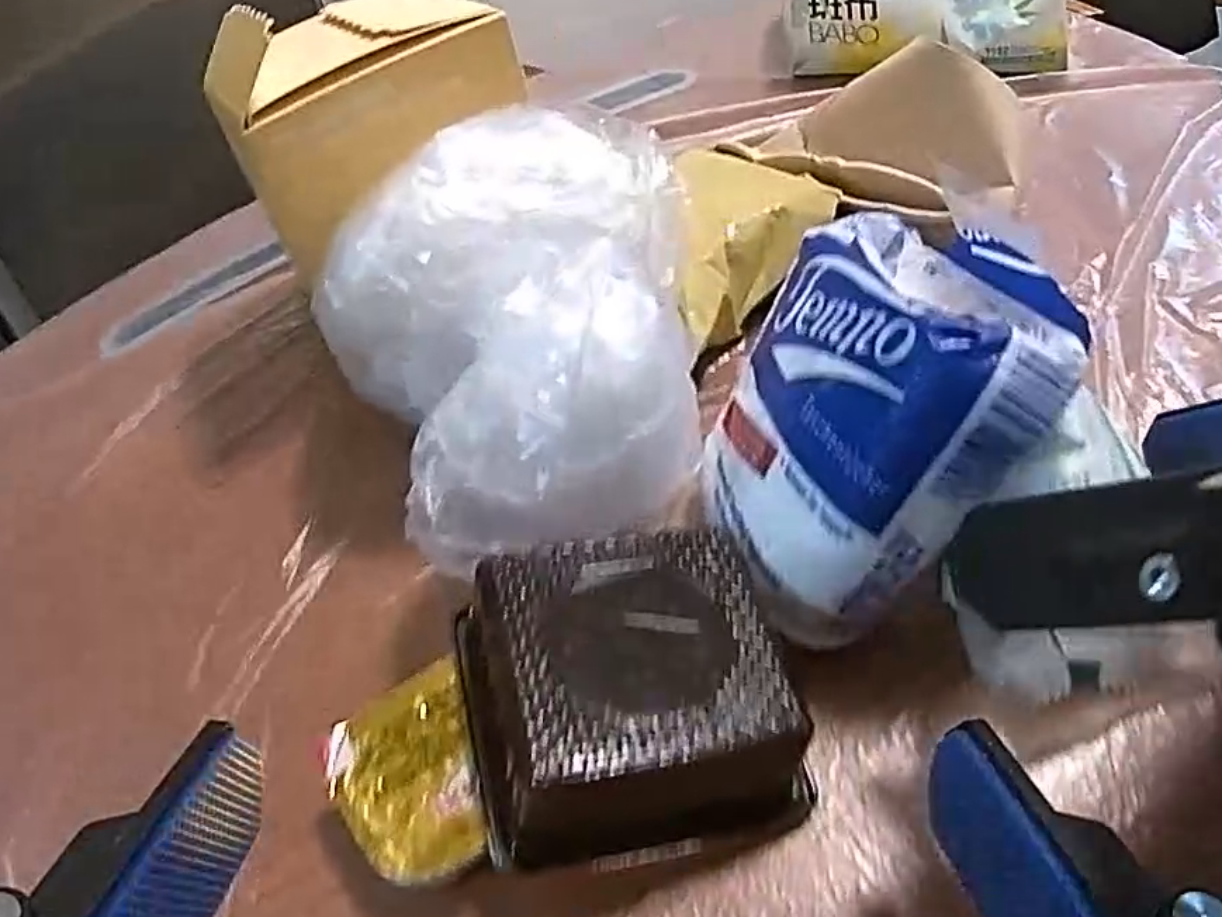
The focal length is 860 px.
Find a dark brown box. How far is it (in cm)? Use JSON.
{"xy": [632, 695], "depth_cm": 12.6}
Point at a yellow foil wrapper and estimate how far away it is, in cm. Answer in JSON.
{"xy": [404, 772], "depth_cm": 14.1}
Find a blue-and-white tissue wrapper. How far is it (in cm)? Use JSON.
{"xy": [882, 419], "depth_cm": 12.7}
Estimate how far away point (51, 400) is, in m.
0.283
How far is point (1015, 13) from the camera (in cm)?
27.7
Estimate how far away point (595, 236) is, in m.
0.165
